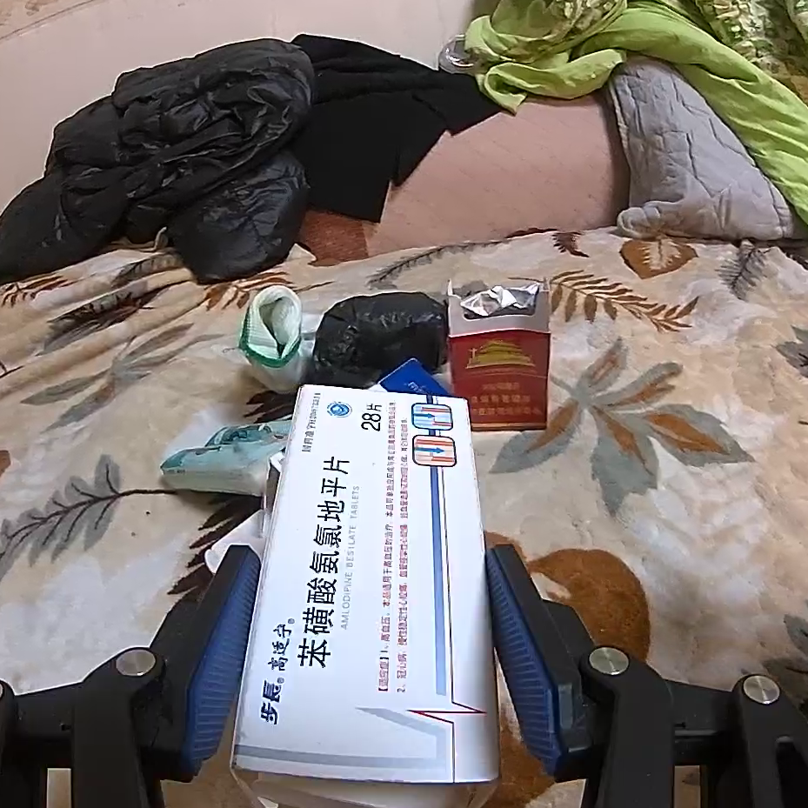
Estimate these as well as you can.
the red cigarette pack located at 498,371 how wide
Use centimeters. roughly 5.5 cm
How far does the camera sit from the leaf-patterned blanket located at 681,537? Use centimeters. Close to 21.0 cm.
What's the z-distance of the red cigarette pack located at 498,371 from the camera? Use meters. 0.284 m from the camera.
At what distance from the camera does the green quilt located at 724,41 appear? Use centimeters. Looks like 55.3 cm.
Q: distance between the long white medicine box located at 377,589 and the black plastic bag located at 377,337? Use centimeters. Estimated: 21.1 cm.
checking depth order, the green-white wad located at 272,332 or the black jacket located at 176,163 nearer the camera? The nearer one is the green-white wad.
